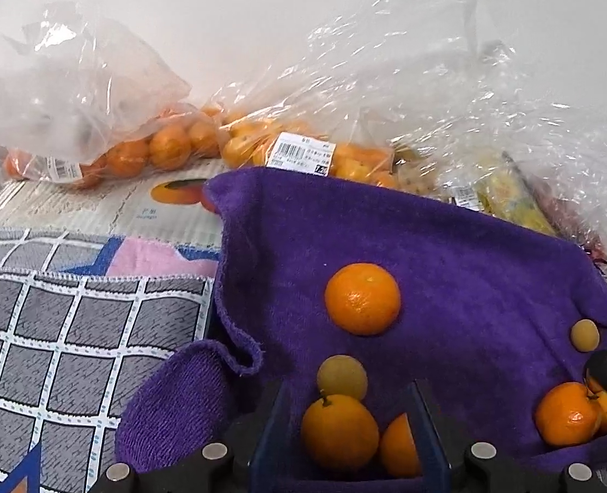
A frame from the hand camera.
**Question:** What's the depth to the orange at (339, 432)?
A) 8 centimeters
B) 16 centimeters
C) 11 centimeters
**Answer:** C

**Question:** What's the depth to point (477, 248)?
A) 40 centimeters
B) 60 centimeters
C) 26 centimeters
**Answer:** C

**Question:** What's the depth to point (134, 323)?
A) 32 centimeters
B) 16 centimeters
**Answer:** B

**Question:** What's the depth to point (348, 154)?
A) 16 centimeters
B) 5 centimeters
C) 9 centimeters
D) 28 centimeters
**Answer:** D

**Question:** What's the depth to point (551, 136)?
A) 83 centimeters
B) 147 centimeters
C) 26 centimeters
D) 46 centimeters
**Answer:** C

